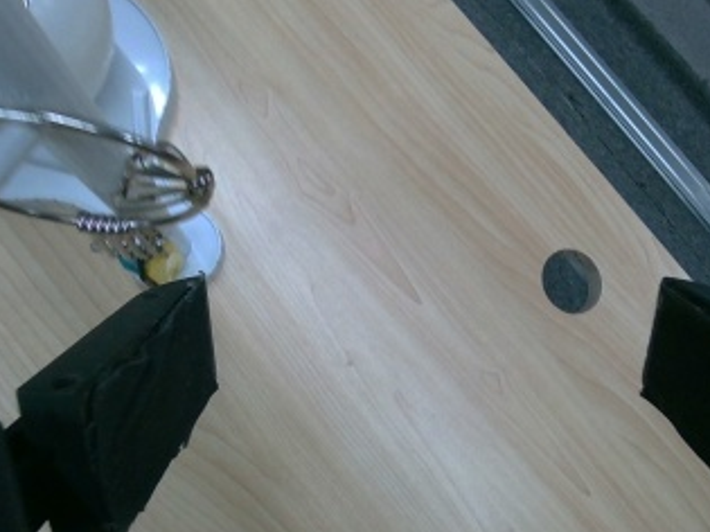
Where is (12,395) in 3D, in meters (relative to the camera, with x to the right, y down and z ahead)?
(-0.194, 0.074, 0.290)

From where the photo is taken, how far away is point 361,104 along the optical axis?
363 mm

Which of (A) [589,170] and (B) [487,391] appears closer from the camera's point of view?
(B) [487,391]

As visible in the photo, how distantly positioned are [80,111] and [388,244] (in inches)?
8.95

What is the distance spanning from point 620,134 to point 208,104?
1061mm

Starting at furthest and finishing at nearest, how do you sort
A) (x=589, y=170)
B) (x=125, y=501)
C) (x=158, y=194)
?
(x=589, y=170), (x=158, y=194), (x=125, y=501)

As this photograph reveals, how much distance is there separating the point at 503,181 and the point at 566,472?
0.700ft

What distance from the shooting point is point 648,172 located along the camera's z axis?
1.086 metres

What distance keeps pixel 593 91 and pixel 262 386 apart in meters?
1.119

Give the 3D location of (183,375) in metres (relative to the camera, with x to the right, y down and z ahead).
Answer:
(-0.028, 0.018, 0.082)

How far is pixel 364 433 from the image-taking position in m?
0.314

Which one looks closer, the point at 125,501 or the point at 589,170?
the point at 125,501

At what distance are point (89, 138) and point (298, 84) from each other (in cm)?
23.8

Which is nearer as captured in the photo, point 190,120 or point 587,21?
point 190,120

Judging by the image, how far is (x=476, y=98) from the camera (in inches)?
14.91

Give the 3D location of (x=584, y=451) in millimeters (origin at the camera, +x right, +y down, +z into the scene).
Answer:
(162, 131, 333)

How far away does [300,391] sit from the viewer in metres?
0.314

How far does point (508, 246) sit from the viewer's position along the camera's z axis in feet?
1.170

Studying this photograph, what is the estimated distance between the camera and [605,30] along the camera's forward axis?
3.793 feet

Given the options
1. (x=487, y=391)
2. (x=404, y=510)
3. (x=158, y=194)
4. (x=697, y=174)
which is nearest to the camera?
(x=158, y=194)

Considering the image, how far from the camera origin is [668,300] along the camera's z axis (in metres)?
0.081

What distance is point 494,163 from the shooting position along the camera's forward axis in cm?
36.9

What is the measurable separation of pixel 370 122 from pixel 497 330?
0.176m
